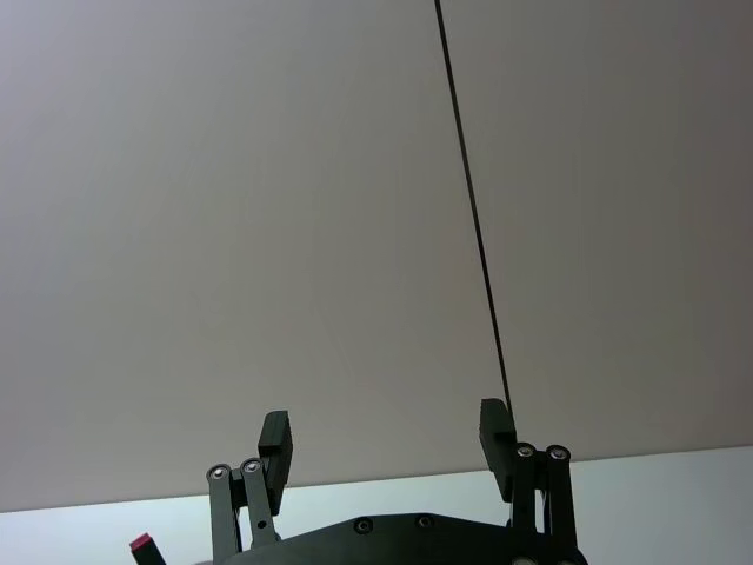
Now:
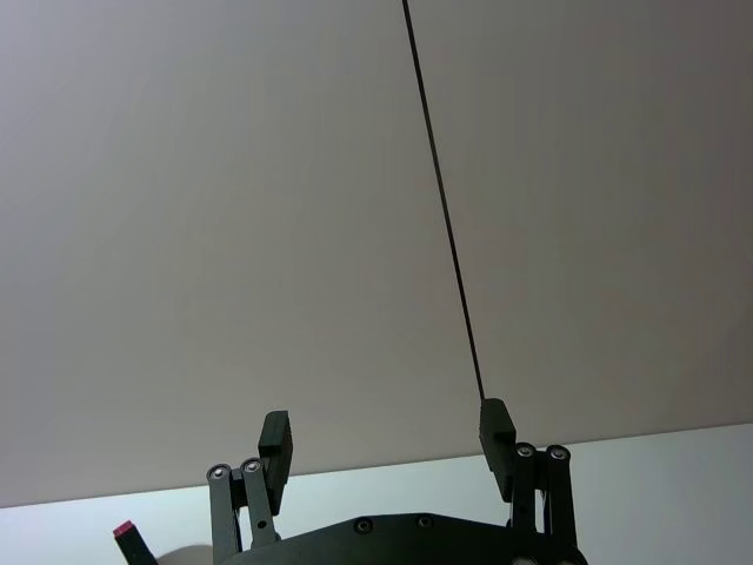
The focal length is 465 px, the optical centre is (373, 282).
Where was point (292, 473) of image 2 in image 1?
[297, 481]
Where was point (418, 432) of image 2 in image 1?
[433, 444]
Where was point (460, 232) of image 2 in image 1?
[482, 233]
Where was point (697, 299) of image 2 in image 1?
[736, 308]
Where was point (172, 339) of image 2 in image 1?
[179, 342]
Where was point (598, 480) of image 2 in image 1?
[627, 500]
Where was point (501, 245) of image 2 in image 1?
[526, 248]
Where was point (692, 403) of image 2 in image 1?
[728, 419]
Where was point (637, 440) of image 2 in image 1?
[667, 458]
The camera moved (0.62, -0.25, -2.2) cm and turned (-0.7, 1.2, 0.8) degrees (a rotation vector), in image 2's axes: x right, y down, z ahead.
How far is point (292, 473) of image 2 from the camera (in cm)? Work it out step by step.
Same point in image 1: (297, 481)
Lens distortion: small
Without the rotation = (297, 481) rotated by (0.7, -1.2, -0.8) degrees = (290, 476)
Shift in y = 476 - 473 = 3 px, too small to triangulate
Depth ~ 56.5 cm
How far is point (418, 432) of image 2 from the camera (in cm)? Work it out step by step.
Same point in image 1: (433, 444)
Lens distortion: small
Without the rotation = (433, 444) rotated by (0.7, -1.2, -0.8) degrees = (425, 436)
Shift in x = 425 - 418 = 7 px, too small to triangulate
Depth ~ 51.9 cm
